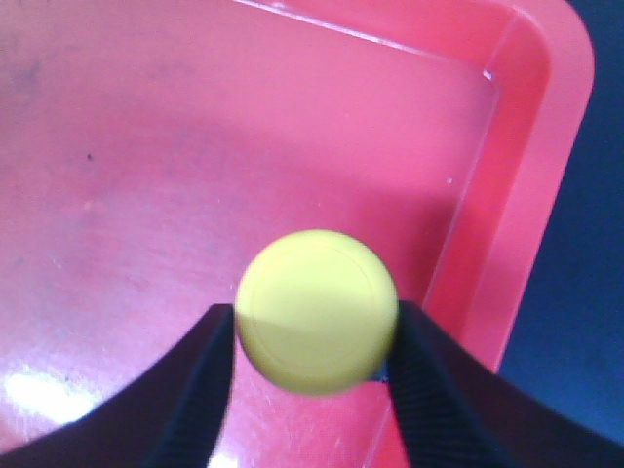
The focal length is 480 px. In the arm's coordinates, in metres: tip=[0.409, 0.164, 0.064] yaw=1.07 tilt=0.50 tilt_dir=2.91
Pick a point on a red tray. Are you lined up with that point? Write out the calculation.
Red tray: at (178, 134)
Going straight down, the gripper lands at: (311, 338)
Gap right in the image ≈ -0.071 m
Gap up in the image ≈ 0.077 m
Image right, in the arm's axes = (cos(yaw), sin(yaw)) = (cos(1.07), sin(1.07)) = (0.480, 0.877)
Image up, in the arm's axes = (-sin(yaw), cos(yaw)) = (-0.877, 0.480)
Move = gap right * image right + gap up * image up = -0.071 * (0.480, 0.877) + 0.077 * (-0.877, 0.480) = (-0.102, -0.025) m
Target = tip + move = (0.409, 0.164) + (-0.102, -0.025) = (0.307, 0.139) m
Length of the move = sqrt((-0.102)^2 + (-0.025)^2) = 0.105 m
Lined up (within 0.02 m)? 0.105 >= 0.02, so no
